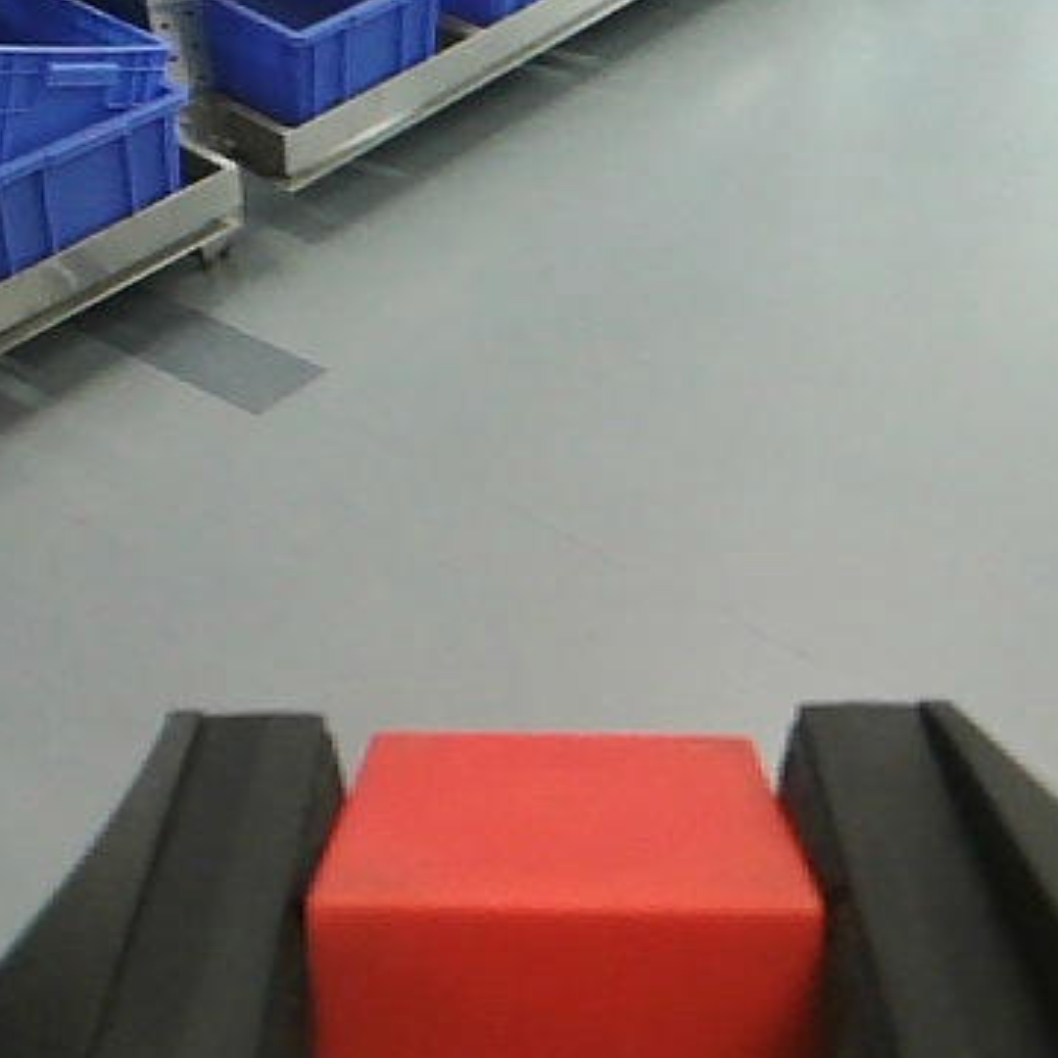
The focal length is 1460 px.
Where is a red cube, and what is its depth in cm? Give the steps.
Position in the image: (565, 930)
Endpoints: (310, 947), (821, 947)
Apparent span = 821 − 310 = 511 px
Real span ≈ 3.3 cm
Distance = focal length × real span / apparent span = 1460 × 3.3 / 511 = 9.4 cm
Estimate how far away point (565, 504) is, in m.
1.760
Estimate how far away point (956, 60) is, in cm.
279.8
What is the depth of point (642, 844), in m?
0.102
